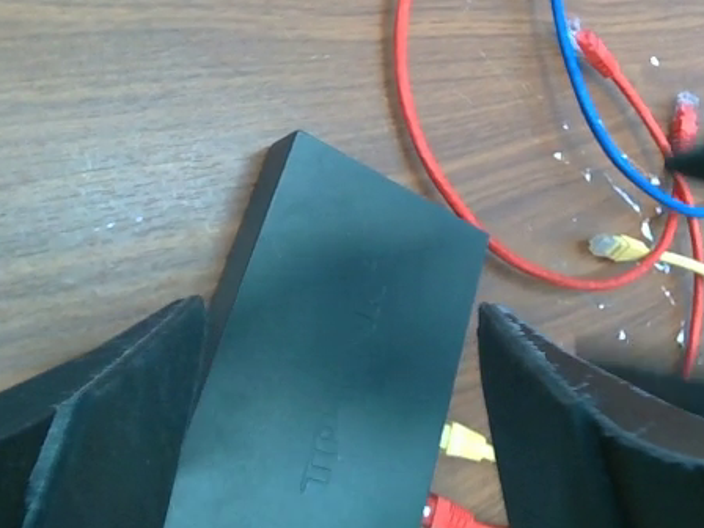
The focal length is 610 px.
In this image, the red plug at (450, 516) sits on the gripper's right.
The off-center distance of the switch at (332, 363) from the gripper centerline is 0.6 centimetres to the left.
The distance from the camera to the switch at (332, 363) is 21.9 centimetres.
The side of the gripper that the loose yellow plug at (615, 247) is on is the right.
